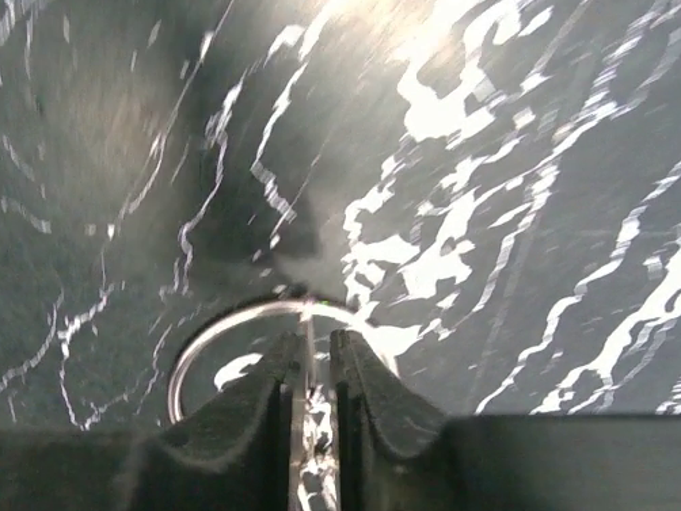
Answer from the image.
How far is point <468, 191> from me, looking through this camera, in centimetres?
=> Approximately 17.1 centimetres.
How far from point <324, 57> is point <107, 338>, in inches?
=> Approximately 4.3 inches.
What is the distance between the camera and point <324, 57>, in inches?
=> Approximately 5.6 inches.
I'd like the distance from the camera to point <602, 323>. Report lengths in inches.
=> Approximately 8.4 inches.
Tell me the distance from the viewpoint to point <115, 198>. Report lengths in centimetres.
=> Approximately 14.9 centimetres.
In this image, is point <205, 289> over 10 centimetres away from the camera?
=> Yes.
